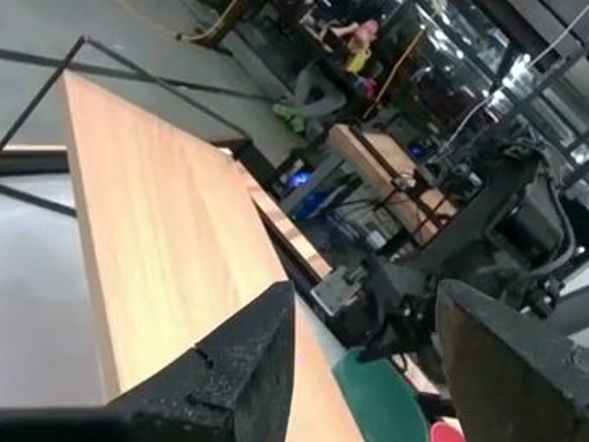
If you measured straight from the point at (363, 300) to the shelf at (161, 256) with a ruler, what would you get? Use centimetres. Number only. 51.2
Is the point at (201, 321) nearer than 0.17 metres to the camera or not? no
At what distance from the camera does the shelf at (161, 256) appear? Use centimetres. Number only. 36.8
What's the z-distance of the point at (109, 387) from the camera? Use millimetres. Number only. 271
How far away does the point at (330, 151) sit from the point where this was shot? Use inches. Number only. 81.7
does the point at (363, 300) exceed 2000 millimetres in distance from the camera no
